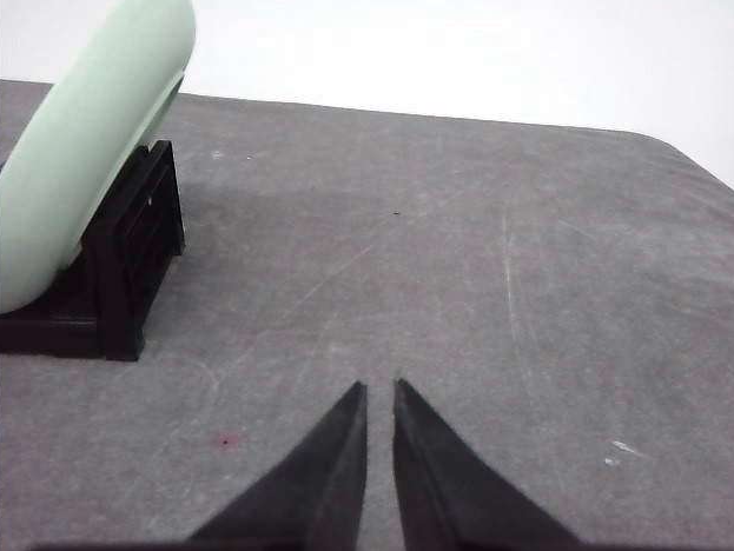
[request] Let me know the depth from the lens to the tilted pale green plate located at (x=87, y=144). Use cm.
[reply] 20.7 cm
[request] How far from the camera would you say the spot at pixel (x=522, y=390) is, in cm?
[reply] 29.8 cm
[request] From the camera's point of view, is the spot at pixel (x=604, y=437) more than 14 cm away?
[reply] yep
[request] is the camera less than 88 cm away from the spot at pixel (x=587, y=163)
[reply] yep
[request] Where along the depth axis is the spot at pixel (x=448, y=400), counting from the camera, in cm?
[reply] 28.6 cm
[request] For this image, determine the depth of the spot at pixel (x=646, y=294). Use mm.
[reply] 392 mm
